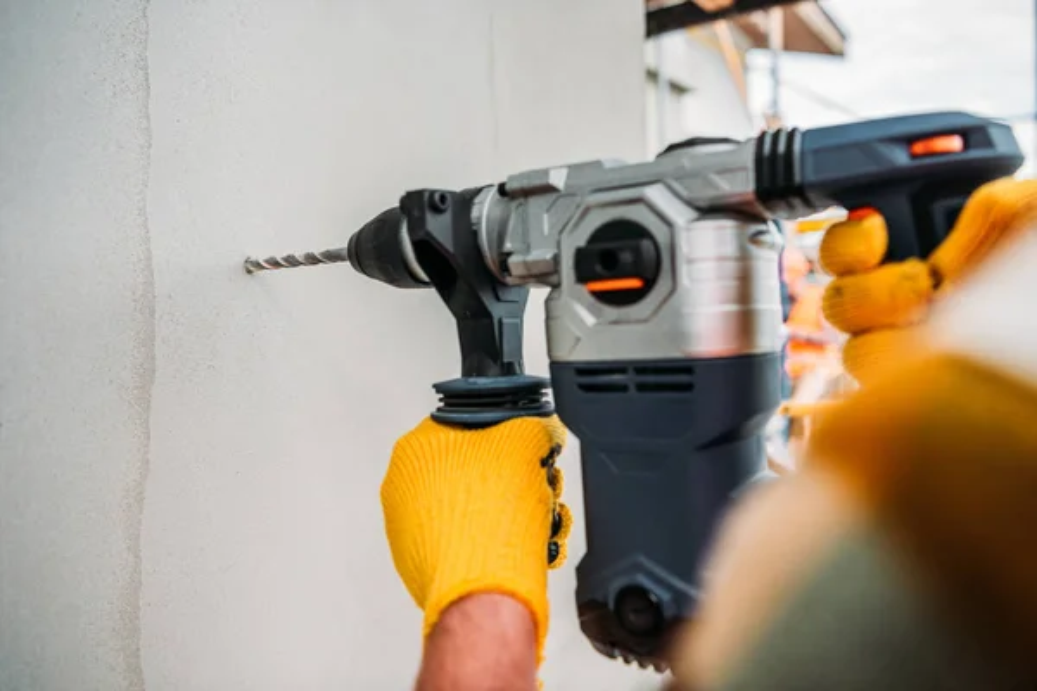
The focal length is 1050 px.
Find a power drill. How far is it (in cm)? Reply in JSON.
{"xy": [661, 320], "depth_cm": 56.1}
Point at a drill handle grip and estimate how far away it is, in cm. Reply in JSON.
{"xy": [906, 171], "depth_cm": 50.7}
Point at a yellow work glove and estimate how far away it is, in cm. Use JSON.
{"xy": [477, 513], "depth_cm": 58.1}
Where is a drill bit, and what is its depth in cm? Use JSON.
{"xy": [298, 259], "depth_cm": 71.5}
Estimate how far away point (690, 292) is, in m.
0.553
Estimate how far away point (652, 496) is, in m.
0.575
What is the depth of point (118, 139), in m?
0.665
